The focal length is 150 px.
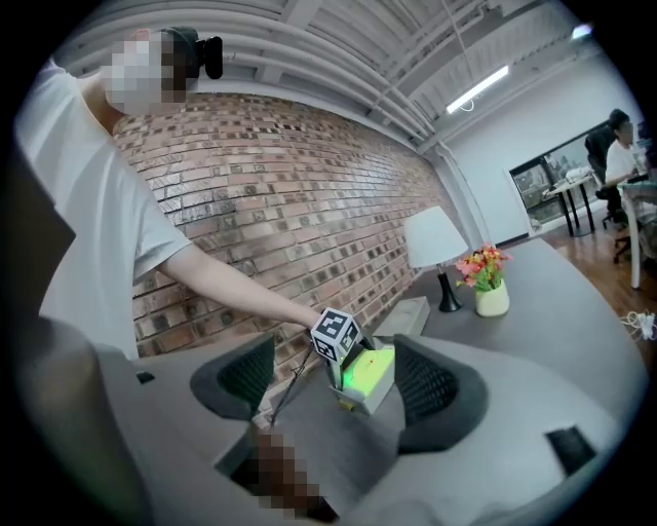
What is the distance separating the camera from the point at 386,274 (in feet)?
2.686

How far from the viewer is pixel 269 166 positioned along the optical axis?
2.032ft

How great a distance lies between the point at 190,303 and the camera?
13.96 inches

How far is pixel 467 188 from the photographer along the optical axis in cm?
227.3

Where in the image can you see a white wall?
(513, 135)

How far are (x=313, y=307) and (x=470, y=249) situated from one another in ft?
12.148

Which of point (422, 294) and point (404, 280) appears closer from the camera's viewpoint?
point (422, 294)

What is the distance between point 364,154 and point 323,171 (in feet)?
1.941

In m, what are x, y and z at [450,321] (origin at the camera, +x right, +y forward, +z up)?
(0.385, 0.403, -0.196)

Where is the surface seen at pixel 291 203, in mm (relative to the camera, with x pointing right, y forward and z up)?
(-162, 627, 237)

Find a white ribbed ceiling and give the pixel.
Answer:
(339, 42)

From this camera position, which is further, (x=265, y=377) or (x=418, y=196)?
(x=418, y=196)

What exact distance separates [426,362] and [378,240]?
33.71 inches

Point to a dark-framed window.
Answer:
(543, 178)

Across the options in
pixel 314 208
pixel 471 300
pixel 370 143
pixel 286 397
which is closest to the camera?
pixel 286 397

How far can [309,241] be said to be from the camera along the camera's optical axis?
623 millimetres

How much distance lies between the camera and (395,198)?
115.0 centimetres

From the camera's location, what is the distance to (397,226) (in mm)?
1034

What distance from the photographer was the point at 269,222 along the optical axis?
0.555 m

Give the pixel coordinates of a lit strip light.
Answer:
(484, 85)

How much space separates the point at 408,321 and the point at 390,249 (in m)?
0.554
